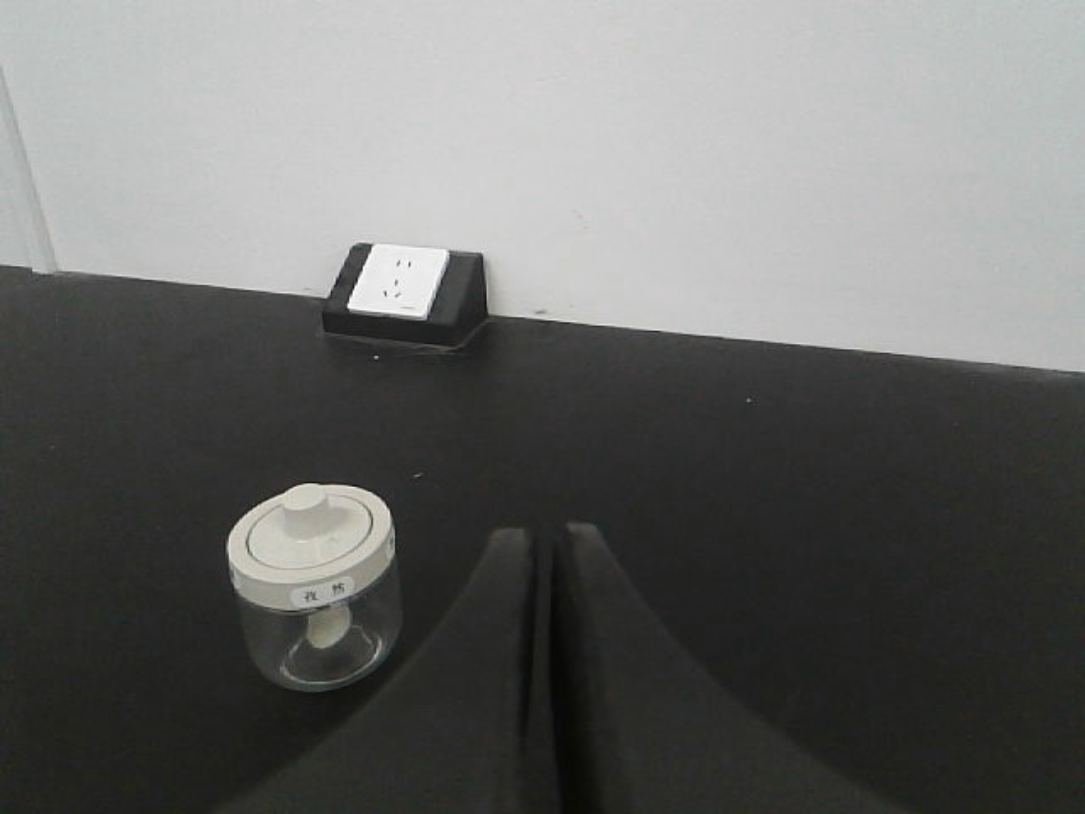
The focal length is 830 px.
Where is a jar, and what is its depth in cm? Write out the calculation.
Pixel: (311, 555)
Opposite edges: (301, 486), (334, 687)
Apparent span = √((334 − 301)² + (687 − 486)²) = 204 px
True span ≈ 10.5 cm
Distance = focal length × true span / apparent span = 830 × 10.5 / 204 = 42.7 cm
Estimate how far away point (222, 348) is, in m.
0.821
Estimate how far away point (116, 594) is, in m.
0.509
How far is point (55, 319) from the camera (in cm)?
89.3
